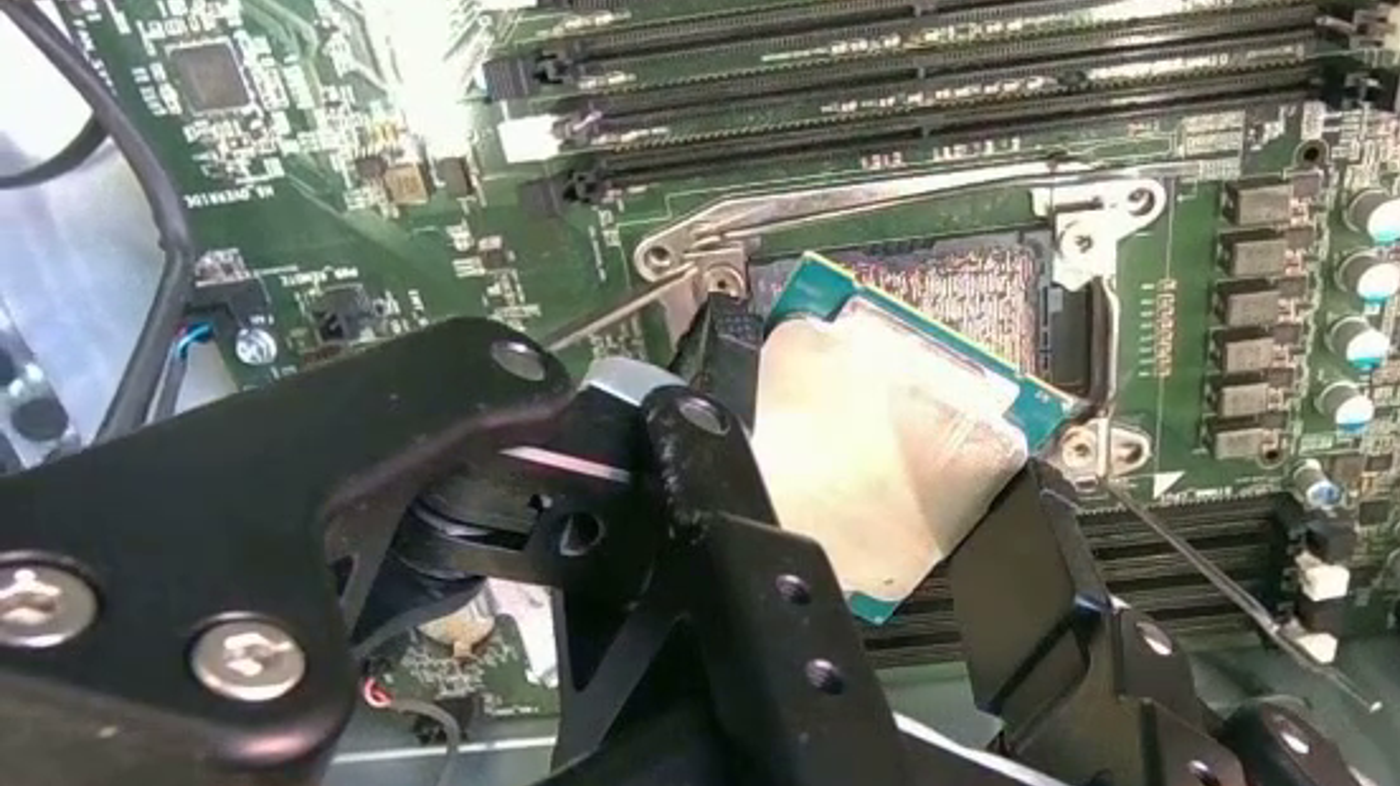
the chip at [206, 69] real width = 0.5 inches
